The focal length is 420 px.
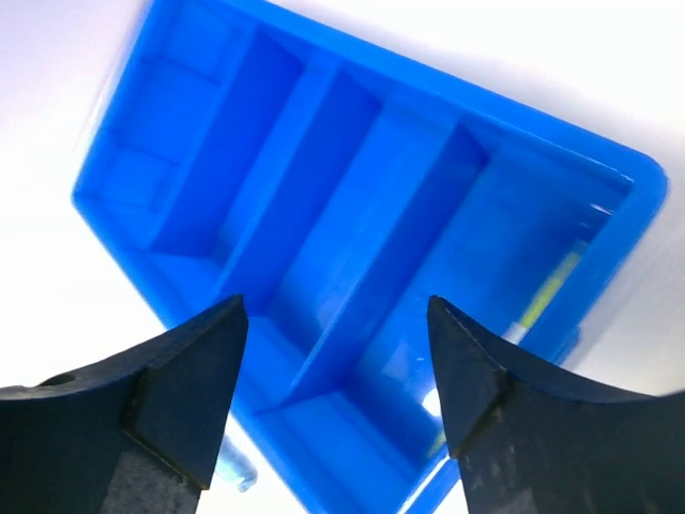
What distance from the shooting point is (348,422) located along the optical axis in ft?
0.836

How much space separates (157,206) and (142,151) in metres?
0.056

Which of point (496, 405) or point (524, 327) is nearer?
point (496, 405)

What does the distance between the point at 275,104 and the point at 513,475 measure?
302mm

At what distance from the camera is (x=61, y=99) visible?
19.15 inches

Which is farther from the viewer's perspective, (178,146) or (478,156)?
(178,146)

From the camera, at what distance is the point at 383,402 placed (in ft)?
0.857

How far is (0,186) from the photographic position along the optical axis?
0.492 metres

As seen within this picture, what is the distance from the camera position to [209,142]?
29.9 cm

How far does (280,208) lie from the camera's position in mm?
268

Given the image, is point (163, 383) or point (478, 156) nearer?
point (163, 383)

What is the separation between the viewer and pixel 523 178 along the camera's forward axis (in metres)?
0.227

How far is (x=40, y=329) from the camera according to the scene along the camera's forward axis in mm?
511

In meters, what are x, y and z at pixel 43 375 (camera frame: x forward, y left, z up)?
(0.494, 0.367, -0.145)

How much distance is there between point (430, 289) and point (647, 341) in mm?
110

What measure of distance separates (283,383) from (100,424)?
197 millimetres

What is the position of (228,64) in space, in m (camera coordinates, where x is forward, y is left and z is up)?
(0.359, 0.106, 0.163)
